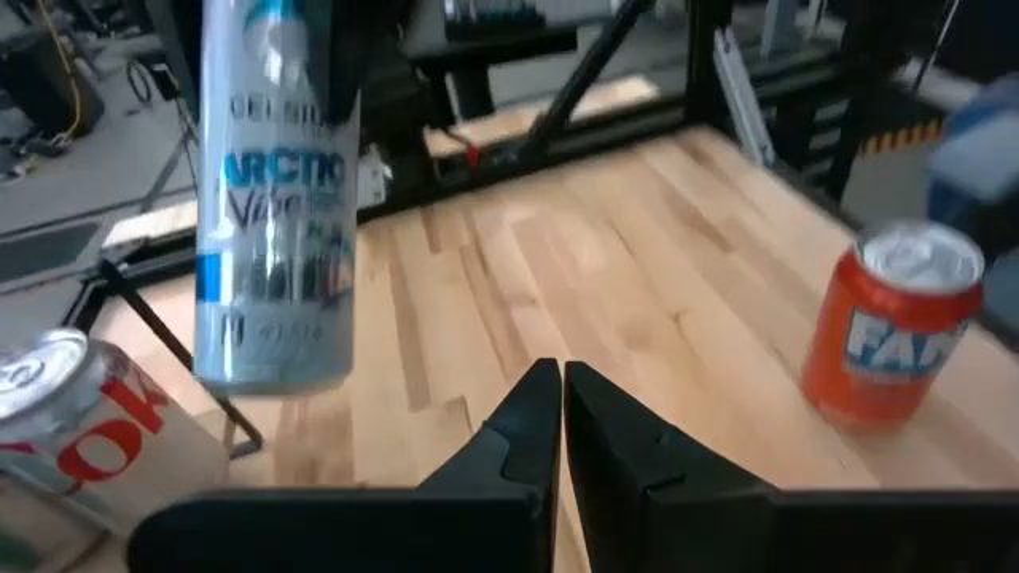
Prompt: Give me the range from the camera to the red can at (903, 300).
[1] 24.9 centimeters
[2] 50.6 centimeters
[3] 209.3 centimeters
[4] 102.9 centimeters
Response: 1

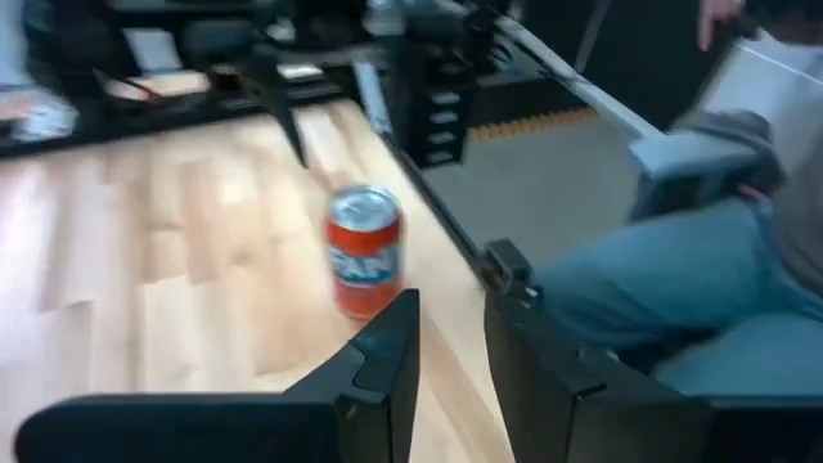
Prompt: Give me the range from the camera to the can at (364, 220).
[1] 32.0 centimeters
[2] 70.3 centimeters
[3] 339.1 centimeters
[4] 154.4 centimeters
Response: 1

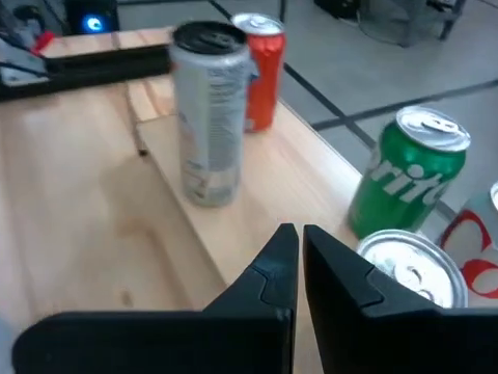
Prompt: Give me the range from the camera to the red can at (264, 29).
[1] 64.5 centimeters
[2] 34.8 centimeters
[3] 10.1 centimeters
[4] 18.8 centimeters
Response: 2

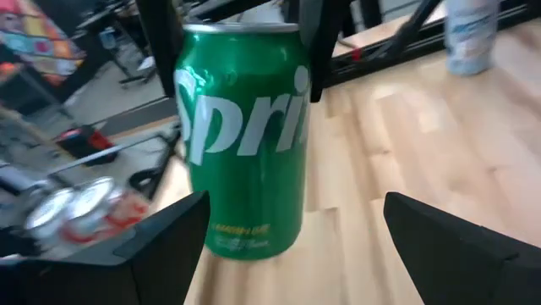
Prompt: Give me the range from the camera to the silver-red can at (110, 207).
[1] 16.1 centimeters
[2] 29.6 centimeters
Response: 2

